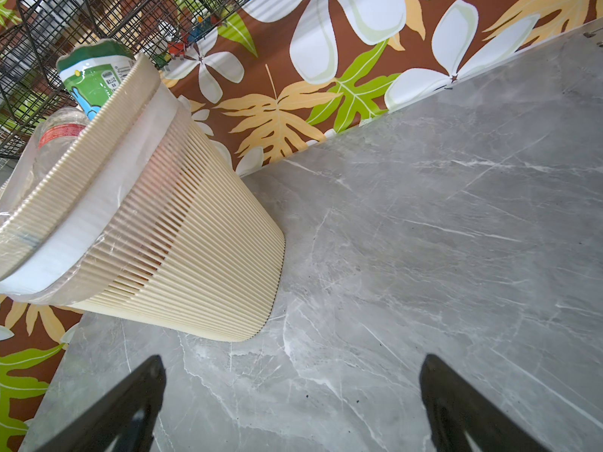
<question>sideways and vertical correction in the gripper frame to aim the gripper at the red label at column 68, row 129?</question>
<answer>Move 20 centimeters left and 6 centimeters up.</answer>
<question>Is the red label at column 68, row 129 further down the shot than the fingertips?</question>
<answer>No.</answer>
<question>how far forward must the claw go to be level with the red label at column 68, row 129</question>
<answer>Close to 18 centimeters.</answer>
